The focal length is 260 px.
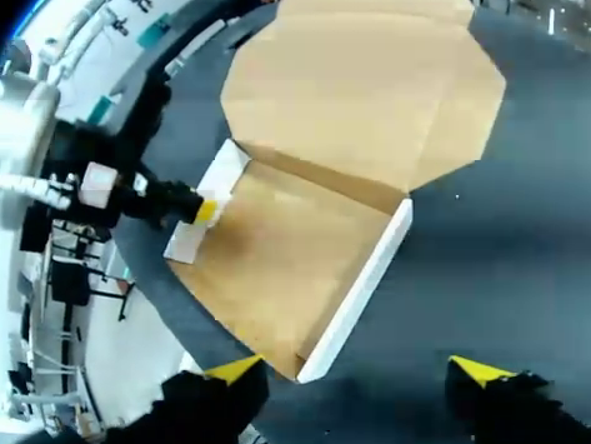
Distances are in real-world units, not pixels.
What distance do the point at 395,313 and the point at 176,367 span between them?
4.871ft

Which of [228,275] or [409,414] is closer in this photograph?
[409,414]

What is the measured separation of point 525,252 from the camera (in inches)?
5.68

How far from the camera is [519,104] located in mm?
185

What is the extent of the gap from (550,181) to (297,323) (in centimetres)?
26.1

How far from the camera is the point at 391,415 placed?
147 millimetres

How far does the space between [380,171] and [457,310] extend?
11.6cm

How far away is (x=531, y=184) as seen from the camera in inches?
6.20

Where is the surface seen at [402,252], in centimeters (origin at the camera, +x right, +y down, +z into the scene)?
(8.3, 2.2, 19.0)

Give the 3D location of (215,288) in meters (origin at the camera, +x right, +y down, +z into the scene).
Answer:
(-0.084, 0.064, 0.256)

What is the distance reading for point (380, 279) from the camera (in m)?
0.187

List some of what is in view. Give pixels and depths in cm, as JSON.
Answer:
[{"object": "box", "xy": [286, 247], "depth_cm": 23.4}]

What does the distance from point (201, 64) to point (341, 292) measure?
2.081 feet

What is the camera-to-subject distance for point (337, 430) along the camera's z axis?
16.0cm

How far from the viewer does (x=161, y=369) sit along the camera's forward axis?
1269mm

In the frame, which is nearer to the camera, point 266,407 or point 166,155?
point 266,407

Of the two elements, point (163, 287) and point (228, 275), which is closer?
point (228, 275)

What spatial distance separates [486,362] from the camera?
131 millimetres
